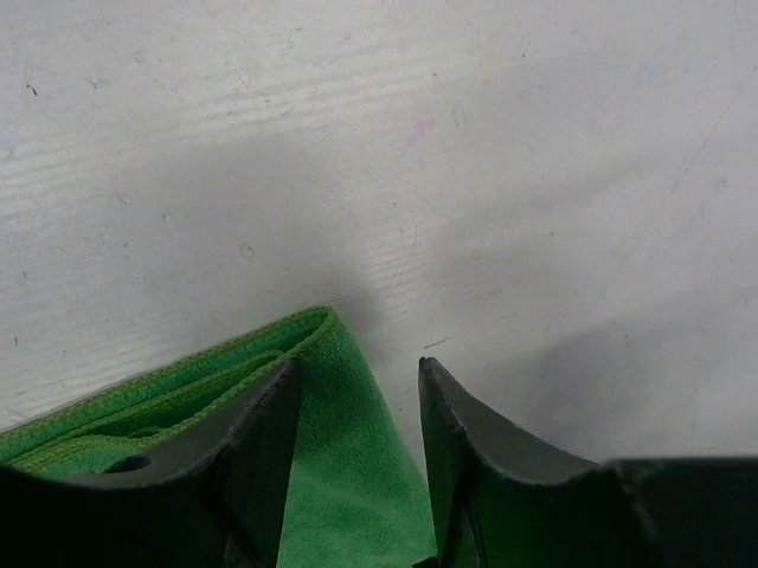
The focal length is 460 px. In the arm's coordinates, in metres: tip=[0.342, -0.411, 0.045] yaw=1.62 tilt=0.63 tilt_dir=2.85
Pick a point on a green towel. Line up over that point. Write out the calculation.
Green towel: pixel (345, 475)
Spot straight below the gripper: (351, 344)
Gap right in the picture: about -0.003 m
Gap up in the picture: about -0.050 m
Picture right, in the arm's axes = (cos(yaw), sin(yaw)) = (cos(1.62), sin(1.62)) = (-0.049, 0.999)
Picture up, in the arm's axes = (-sin(yaw), cos(yaw)) = (-0.999, -0.049)
Move = gap right * picture right + gap up * picture up = -0.003 * (-0.049, 0.999) + (-0.050) * (-0.999, -0.049) = (0.050, -0.001) m
Target = tip + move = (0.342, -0.411) + (0.050, -0.001) = (0.392, -0.412) m
Length of the move = sqrt(0.050^2 + (-0.001)^2) = 0.050 m
Lined up already (within 0.02 m)? 0.050 >= 0.02, so no
